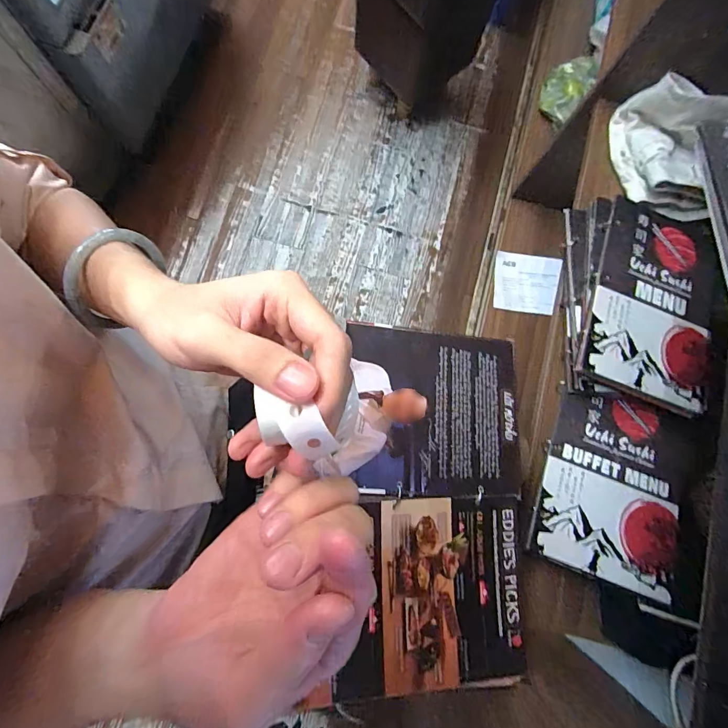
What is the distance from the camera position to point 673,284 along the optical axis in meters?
0.628

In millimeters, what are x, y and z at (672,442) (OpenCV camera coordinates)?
(463, 118, 613)

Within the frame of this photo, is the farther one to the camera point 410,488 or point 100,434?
point 410,488

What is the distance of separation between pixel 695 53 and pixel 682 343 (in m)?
0.447

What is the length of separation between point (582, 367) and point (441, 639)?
1.300ft

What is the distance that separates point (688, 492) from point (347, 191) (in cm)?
102.3

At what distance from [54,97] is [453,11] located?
3.481ft

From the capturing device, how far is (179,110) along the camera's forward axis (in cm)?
93.9

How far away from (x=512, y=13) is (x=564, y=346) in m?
1.306

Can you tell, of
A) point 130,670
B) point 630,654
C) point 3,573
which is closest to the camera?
point 130,670

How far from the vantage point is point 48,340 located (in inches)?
10.07

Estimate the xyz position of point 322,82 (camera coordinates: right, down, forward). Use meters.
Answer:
(-0.130, -0.873, 1.227)

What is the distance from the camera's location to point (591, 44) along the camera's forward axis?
3.681 feet

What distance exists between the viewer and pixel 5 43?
2.206 ft

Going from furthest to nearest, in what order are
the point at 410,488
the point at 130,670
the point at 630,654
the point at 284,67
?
the point at 284,67, the point at 630,654, the point at 410,488, the point at 130,670

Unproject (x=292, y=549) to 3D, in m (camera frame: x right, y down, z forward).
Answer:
(-0.026, 0.068, 0.149)

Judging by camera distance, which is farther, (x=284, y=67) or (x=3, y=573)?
(x=284, y=67)

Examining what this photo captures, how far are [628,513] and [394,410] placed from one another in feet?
1.279

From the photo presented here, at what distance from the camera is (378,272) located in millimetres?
1132

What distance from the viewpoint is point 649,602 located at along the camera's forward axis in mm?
550

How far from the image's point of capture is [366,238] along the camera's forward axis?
113.8 cm

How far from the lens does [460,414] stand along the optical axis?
0.490 m

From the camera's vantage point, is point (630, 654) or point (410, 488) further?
point (630, 654)
